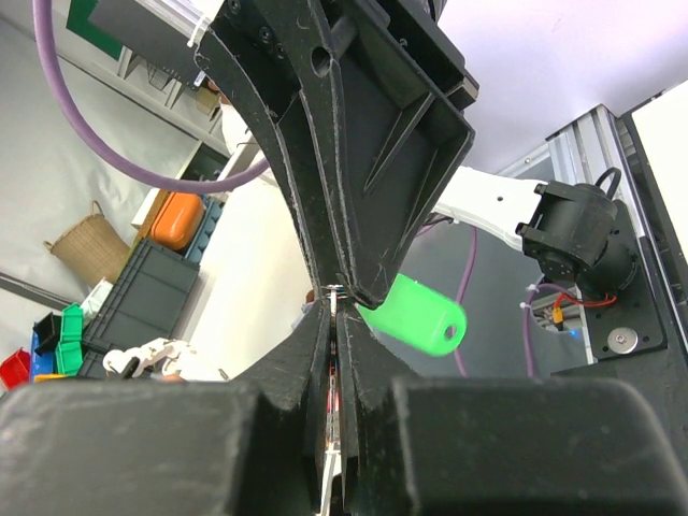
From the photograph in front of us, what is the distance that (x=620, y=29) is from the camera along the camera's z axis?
0.54 meters

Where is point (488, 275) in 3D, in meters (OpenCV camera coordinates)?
(0.228, 0.030, 0.657)

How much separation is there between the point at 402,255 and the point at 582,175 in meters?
0.56

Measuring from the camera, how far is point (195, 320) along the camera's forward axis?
2243mm

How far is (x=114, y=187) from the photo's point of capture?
8.486 feet

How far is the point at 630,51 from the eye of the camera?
0.56 m

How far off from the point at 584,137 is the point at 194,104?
8.828 ft

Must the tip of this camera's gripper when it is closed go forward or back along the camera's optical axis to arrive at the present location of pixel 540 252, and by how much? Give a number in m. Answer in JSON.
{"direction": "forward", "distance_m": 0.280}

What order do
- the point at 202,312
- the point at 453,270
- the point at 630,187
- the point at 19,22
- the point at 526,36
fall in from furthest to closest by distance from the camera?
the point at 19,22 → the point at 202,312 → the point at 453,270 → the point at 526,36 → the point at 630,187

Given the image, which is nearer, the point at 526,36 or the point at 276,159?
the point at 276,159

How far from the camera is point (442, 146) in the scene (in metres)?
0.17

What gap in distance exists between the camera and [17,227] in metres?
2.18

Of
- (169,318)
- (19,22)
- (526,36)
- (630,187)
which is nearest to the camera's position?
(630,187)

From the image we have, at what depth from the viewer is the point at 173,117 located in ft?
9.38

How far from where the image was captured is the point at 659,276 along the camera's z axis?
0.44 meters

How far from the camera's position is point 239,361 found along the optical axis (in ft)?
7.52

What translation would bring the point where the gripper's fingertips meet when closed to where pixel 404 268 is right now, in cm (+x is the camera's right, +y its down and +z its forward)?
(13.1, 0.5, 71.5)

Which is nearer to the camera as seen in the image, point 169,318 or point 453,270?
point 453,270

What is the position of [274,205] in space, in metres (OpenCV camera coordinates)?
(-0.460, -0.347, 2.907)

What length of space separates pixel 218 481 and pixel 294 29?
14.1 centimetres

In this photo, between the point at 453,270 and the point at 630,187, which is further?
the point at 453,270

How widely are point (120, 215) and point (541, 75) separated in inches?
99.70

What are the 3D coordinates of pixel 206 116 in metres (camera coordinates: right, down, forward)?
(-0.911, -0.945, 2.847)

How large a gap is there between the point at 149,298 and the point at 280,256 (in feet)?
2.97

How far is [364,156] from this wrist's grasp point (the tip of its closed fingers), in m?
0.06

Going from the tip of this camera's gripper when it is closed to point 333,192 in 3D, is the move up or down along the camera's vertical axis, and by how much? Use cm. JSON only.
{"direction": "up", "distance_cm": 4.0}

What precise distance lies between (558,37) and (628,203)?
0.24 meters
